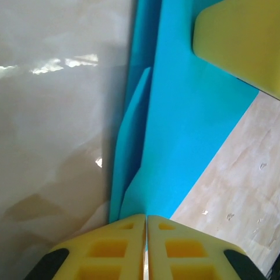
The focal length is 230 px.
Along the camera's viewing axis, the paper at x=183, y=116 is 95 mm out.
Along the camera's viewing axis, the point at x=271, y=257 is 318 mm out.
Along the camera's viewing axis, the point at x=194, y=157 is 108 mm out.
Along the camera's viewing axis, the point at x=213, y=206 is 141 mm out.
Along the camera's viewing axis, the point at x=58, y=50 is 57 mm out.
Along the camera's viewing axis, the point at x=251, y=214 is 198 mm out.
